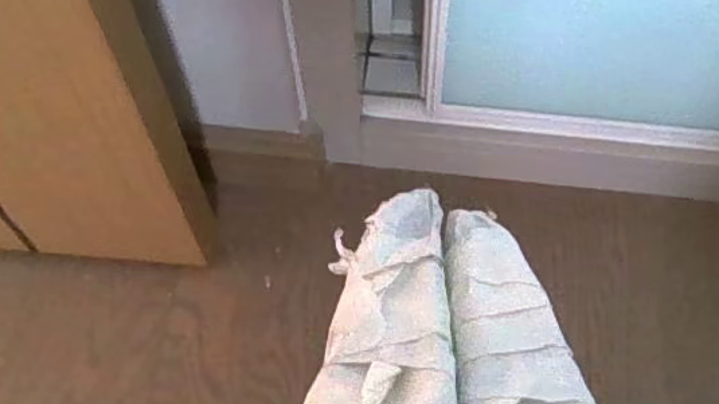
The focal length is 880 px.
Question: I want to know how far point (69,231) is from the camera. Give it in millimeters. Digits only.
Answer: 723

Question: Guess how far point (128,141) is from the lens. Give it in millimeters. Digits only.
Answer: 592

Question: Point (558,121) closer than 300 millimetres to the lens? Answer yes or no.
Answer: No

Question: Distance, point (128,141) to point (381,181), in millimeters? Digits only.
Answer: 272

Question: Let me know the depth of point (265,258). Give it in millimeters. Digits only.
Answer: 768

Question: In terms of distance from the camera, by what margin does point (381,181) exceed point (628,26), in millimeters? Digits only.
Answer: 160

